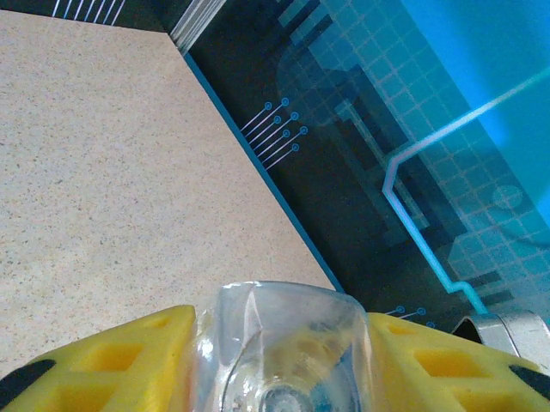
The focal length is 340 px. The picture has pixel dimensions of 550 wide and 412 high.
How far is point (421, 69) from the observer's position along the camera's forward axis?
574mm

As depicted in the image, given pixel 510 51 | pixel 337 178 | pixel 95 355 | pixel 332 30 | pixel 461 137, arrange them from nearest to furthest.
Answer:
1. pixel 95 355
2. pixel 510 51
3. pixel 461 137
4. pixel 332 30
5. pixel 337 178

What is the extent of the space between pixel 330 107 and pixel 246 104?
20.4 cm

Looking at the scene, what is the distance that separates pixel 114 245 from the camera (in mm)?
445

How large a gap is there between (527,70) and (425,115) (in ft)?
0.499

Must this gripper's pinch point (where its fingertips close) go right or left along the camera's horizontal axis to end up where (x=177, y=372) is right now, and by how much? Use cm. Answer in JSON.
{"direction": "left", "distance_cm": 2.3}

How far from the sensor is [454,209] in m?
0.620

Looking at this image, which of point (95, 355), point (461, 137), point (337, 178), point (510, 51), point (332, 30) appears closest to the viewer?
point (95, 355)

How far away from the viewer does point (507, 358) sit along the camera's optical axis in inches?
2.53

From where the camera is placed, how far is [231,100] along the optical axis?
785 mm

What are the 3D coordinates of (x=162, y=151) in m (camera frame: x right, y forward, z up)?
(-0.195, 0.582, 0.094)

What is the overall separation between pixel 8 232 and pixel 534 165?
2.441ft

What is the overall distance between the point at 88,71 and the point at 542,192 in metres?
0.776

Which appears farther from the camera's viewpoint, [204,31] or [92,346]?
[204,31]

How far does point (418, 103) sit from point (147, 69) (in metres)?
0.517

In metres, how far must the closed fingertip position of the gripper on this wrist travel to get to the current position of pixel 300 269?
0.615

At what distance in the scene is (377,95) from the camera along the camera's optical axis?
62.2 cm

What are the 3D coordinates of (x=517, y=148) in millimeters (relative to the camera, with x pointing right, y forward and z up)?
(398, 542, 93)

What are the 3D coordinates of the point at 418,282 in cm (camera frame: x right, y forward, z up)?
(30.0, 69.8, -16.2)

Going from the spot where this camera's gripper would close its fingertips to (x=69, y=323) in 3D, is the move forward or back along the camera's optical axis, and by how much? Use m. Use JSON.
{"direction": "forward", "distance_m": 0.275}

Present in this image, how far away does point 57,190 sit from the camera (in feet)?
1.397

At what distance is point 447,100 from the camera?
56.9 cm

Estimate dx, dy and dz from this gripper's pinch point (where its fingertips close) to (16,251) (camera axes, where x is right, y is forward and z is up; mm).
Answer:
(-286, 271, -17)

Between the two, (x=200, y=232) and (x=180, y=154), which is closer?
(x=200, y=232)

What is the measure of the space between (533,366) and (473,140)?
601mm

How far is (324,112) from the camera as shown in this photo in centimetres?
68.3

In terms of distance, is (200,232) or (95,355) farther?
(200,232)
